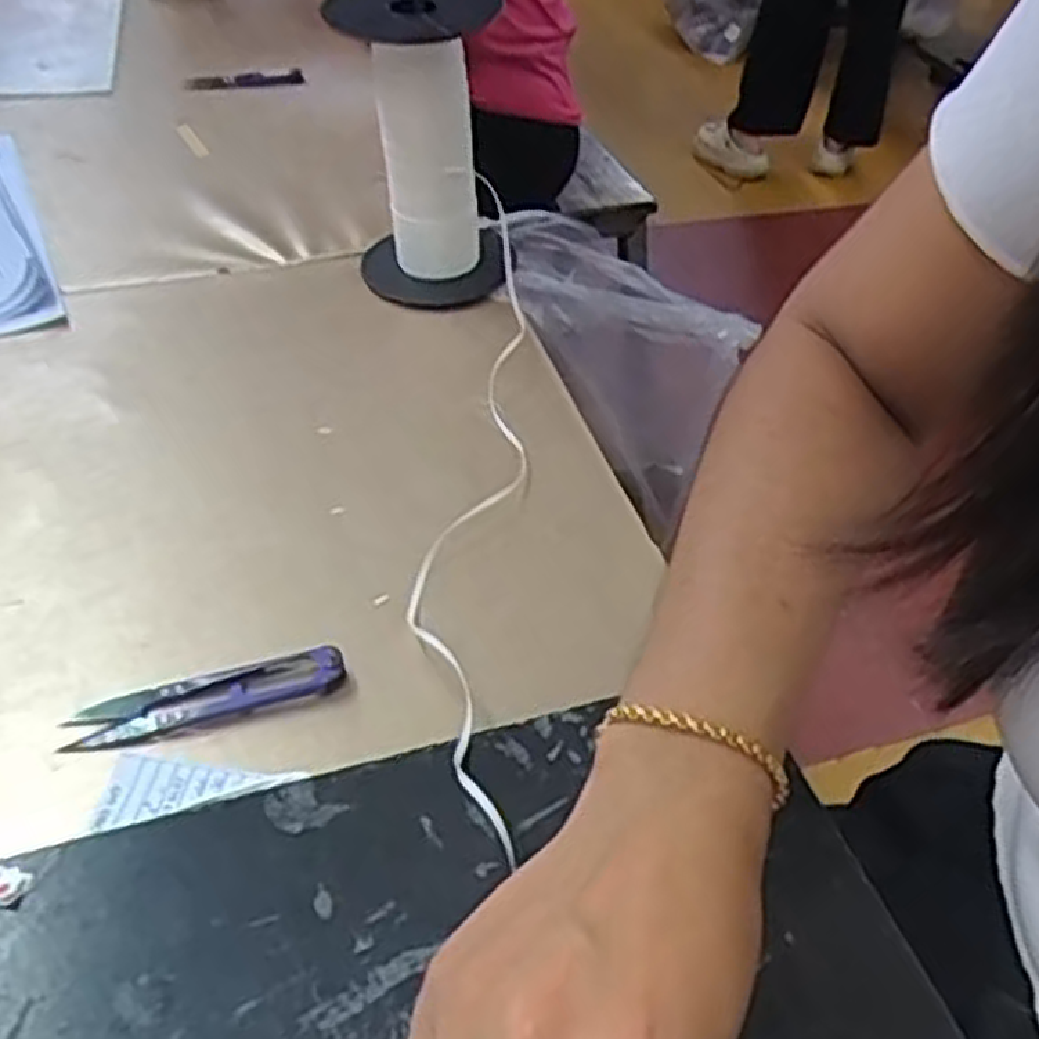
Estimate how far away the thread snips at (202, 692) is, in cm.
40.9
